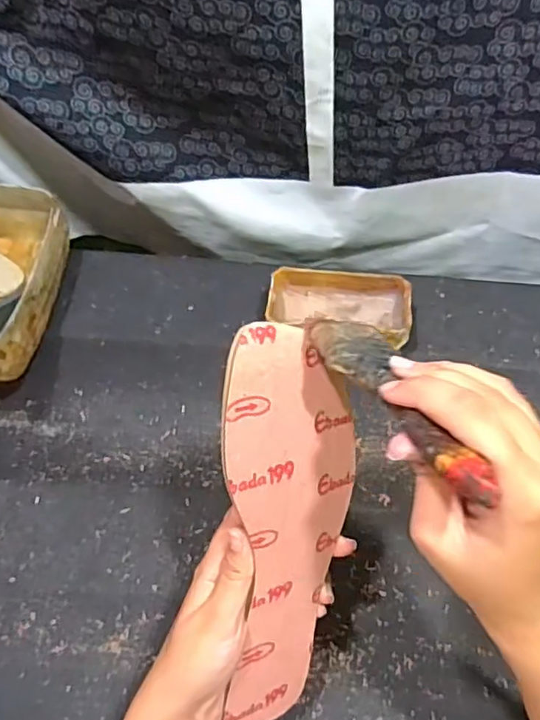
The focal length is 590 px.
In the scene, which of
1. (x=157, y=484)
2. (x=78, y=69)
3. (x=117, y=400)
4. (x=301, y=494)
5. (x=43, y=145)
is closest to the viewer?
(x=301, y=494)

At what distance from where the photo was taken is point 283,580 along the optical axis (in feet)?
1.12

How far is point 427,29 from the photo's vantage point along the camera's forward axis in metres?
0.54

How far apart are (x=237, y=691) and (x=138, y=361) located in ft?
1.01

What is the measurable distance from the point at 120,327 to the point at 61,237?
0.312 feet

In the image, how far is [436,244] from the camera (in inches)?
31.24

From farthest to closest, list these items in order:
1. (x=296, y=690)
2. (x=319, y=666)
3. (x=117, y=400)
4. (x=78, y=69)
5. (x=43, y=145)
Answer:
(x=43, y=145)
(x=78, y=69)
(x=117, y=400)
(x=319, y=666)
(x=296, y=690)

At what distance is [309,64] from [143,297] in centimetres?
28.0

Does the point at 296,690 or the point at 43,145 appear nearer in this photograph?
the point at 296,690

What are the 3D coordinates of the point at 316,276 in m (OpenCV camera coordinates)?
(0.045, -0.076, 0.544)

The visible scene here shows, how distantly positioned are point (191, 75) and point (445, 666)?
583 millimetres

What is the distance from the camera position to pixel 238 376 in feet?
1.02

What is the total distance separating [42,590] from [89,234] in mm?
595

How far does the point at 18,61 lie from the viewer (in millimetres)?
643

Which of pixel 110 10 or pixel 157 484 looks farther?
pixel 110 10

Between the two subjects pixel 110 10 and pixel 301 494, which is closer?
pixel 301 494

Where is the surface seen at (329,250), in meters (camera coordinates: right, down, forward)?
(0.083, -0.147, 0.797)

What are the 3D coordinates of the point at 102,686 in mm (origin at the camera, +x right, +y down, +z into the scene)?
(-113, 225, 421)

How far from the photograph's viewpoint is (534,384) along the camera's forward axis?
51.6 centimetres

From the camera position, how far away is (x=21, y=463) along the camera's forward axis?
52.7 centimetres

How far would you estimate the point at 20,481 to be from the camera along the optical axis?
0.50 metres

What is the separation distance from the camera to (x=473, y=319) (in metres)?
0.55

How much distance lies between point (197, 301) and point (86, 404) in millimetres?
138
